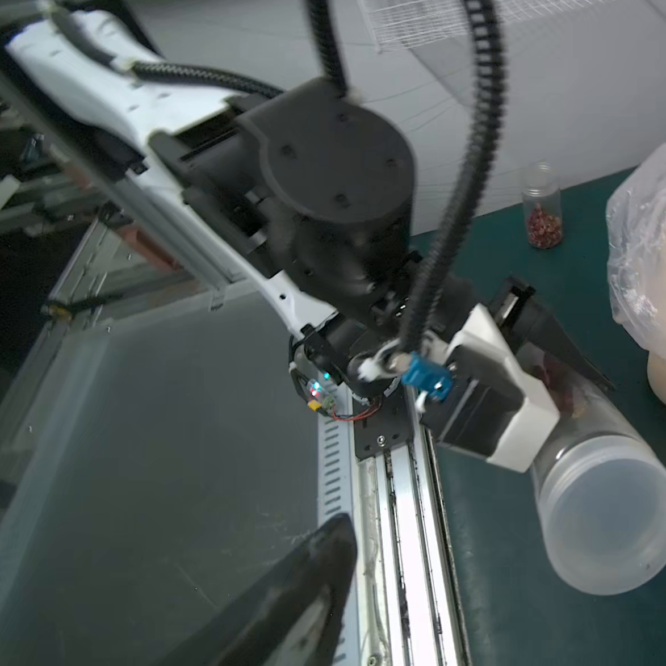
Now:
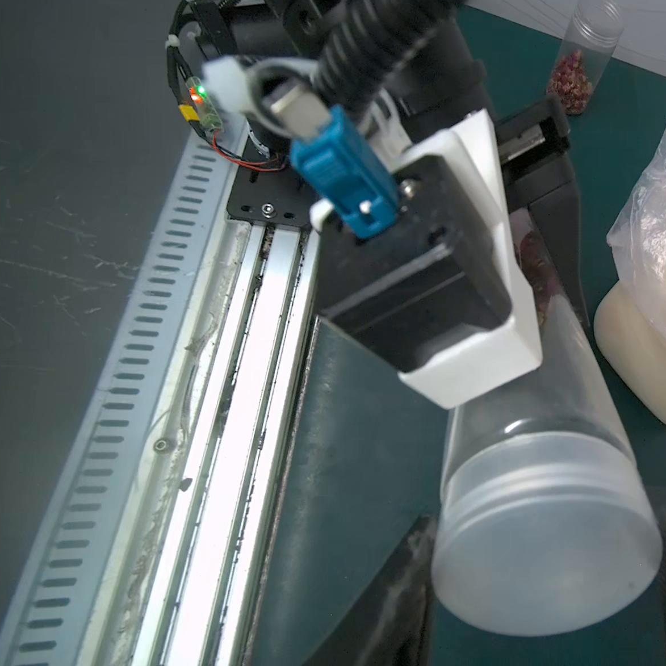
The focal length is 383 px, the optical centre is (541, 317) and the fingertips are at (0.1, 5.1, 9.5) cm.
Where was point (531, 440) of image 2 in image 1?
[569, 454]
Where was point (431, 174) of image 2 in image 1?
[459, 355]
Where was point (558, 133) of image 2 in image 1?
[521, 290]
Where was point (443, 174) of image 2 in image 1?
[464, 352]
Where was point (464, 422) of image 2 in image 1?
[537, 472]
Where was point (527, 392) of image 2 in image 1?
[562, 435]
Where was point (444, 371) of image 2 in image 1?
[509, 446]
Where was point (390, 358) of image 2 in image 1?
[478, 450]
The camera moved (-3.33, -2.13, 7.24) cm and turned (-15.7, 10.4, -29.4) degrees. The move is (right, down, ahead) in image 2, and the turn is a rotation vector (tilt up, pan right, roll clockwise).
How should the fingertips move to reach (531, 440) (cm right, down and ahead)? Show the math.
In image 1: (569, 454)
Lens distortion: small
Without the rotation = (569, 454) rotated by (15.7, -10.4, 29.4) degrees = (460, 328)
Disparity in y = 328 - 440 = -112 px
Pixels from centre = 328 - 317 = 11 px
Depth = (focal length * move down - pixels from centre * move ahead) / disparity = (383 * (-2.13) - 11 * 7.24) / (-112) = (-815.79 - 79.64) / (-112) = -895.43 / (-112) = 8.0 cm
Right of the camera: about -0.2 cm
Down from the camera: about 2.4 cm
Offset = (right, down, depth) - fingertips = (-0.2, 2.4, 8.0) - (0.1, 5.1, 9.5) = (-0.3, -2.7, -1.5) cm
Between the fingers? no
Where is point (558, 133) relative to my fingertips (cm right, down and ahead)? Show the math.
In image 1: (521, 290)
Lens distortion: small
Without the rotation = (521, 290) rotated by (15.7, -10.4, 29.4) degrees = (495, 157)
Disparity in x = 495 - 558 = -63 px
Pixels from centre = 495 - 541 = -46 px
Depth = (focal length * move right - pixels from centre * move ahead) / disparity = (383 * (-3.33) - (-46) * 7.24) / (-63) = (-1275.39 - (-333.04)) / (-63) = -942.35 / (-63) = 15.0 cm
Right of the camera: about 0.6 cm
Down from the camera: about -6.7 cm
Offset = (right, down, depth) - fingertips = (0.6, -6.7, 15.0) - (0.1, 5.1, 9.5) = (0.5, -11.8, 5.5) cm
Between the fingers? no
